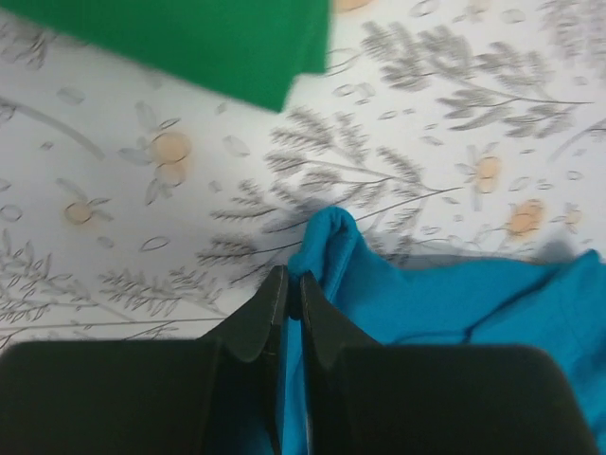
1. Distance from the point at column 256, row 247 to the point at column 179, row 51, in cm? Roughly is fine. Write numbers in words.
Eight centimetres
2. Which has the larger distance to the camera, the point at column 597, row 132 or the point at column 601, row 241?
The point at column 601, row 241
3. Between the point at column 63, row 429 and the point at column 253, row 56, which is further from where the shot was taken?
The point at column 253, row 56
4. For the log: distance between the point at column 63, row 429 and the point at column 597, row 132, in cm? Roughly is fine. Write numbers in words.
Twenty-three centimetres
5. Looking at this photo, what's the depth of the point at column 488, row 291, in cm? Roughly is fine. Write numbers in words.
Eighteen centimetres
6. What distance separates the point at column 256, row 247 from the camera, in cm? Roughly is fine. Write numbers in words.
Sixteen centimetres
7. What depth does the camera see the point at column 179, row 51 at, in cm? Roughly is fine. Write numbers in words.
Twelve centimetres
